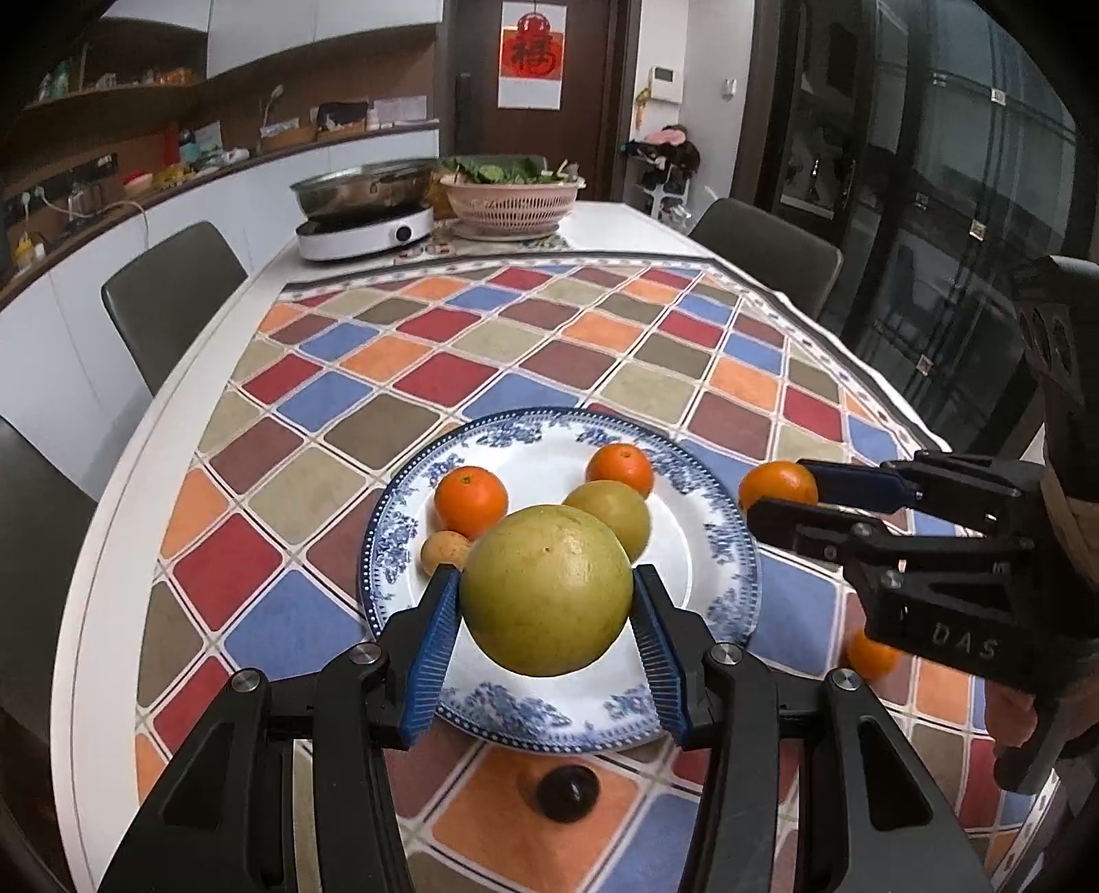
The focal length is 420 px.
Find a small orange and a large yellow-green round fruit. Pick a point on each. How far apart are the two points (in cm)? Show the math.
Small orange: at (471, 497), depth ≈ 21.5 cm
Large yellow-green round fruit: at (616, 503), depth ≈ 19.8 cm
Difference in the image plane ≈ 7.2 cm
Depth difference = 21.5 - 19.8 = 1.7 cm
Straight-line distance = sqrt(difference in the image plane^2 + depth difference^2) = sqrt(7.2^2 + 1.7^2) = 7.4 cm
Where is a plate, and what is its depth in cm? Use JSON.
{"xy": [700, 547], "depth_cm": 22.8}
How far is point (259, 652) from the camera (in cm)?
17.1
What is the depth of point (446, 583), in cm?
10.6
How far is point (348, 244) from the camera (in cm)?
53.2
